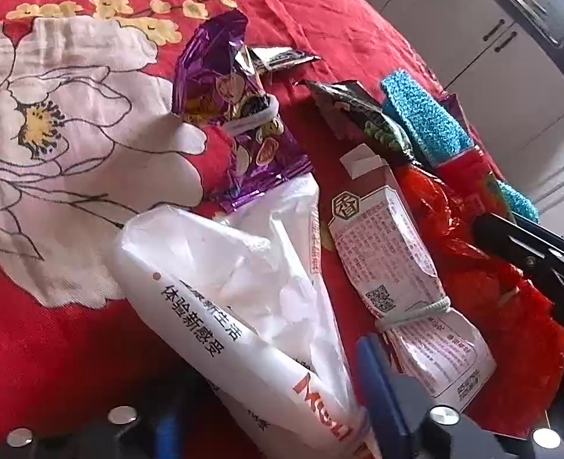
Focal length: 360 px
(1) What is the Euclidean distance between the point at (428, 84) and the white plastic bag at (244, 317)? Round it. Write n/a for anything that's not in the picture.
Solution: about 0.34 metres
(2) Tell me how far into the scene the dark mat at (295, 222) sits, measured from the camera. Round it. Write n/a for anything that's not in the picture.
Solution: n/a
(3) Guess how far the point at (264, 131) is from the lens. Round it.
Solution: about 0.14 metres
(4) Give a pixel on the purple snack packet, and its distance along the optical axis in m. Write n/a for anything that's not in the picture.
Solution: (238, 117), 0.13 metres
